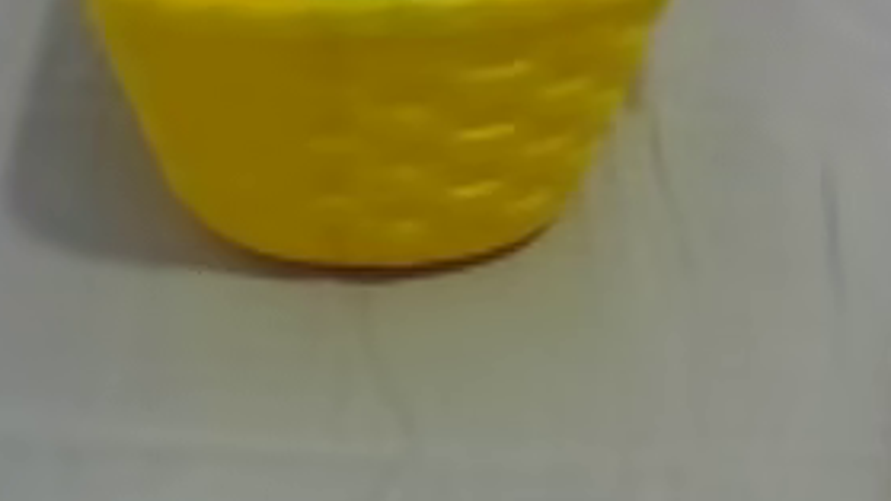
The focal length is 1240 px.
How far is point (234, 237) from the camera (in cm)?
43.3
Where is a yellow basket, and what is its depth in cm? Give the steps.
Location: (372, 122)
Opposite edges: (97, 23), (649, 23)
Span in pixels = 649 − 97 = 552 px
True span ≈ 17.3 cm
Depth = focal length × true span / span in pixels = 1240 × 17.3 / 552 = 38.9 cm
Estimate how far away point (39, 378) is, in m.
0.41
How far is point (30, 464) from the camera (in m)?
0.38
